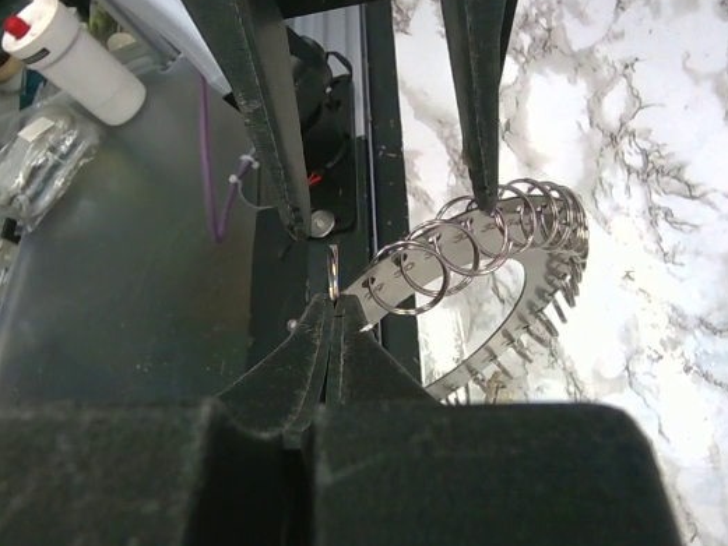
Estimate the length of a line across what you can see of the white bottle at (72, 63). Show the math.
Physical size ≈ 7.5 cm
Opposite edges: (53, 82), (97, 41)
Size in pixels = sqrt((97 - 53)^2 + (82 - 41)^2) = 60 px
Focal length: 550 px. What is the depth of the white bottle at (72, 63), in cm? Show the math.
Depth = focal length * physical size / size in pixels = 550 * 7.5 / 60 = 68.8 cm
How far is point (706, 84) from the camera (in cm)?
44.3
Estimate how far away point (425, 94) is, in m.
0.56
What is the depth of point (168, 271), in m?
0.59
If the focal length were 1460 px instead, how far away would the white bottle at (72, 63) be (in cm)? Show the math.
Depth = focal length * physical size / size in pixels = 1460 * 7.5 / 60 = 182.5 cm
